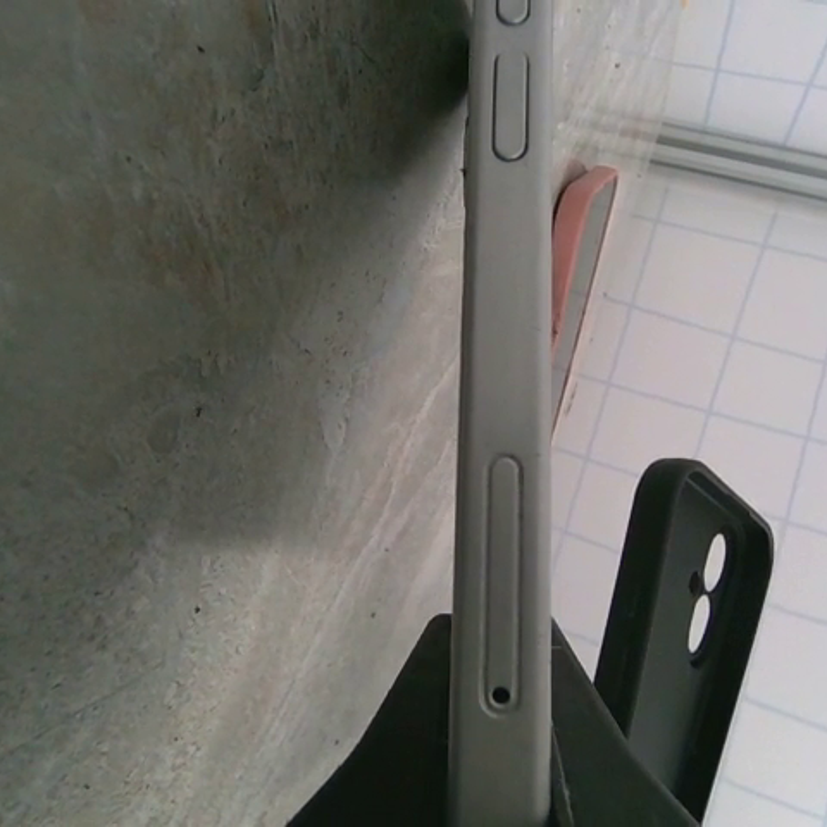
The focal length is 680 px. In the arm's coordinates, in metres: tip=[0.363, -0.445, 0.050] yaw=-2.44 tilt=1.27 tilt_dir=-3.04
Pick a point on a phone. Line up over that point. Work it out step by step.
Phone: pixel (500, 739)
Where the gripper would land: (239, 553)
Gap right in the picture ~ -0.013 m, after correcting for the viewing angle (in raw pixels, the point is right of the landing spot)
Gap up in the picture ~ 0.033 m, after correcting for the viewing angle (in raw pixels, the point is below the landing spot)
Picture right, in the arm's axes = (cos(yaw), sin(yaw)) = (cos(-2.44), sin(-2.44)) = (-0.764, -0.645)
Picture up, in the arm's axes = (-sin(yaw), cos(yaw)) = (0.645, -0.764)
Move = gap right * picture right + gap up * picture up = -0.013 * (-0.764, -0.645) + 0.033 * (0.645, -0.764) = (0.031, -0.017) m
Target = tip + move = (0.363, -0.445) + (0.031, -0.017) = (0.394, -0.462) m
Length of the move = sqrt(0.031**2 + (-0.017)**2) = 0.035 m
Lined up before moving (within 0.02 m)? 0.035 >= 0.02, so no
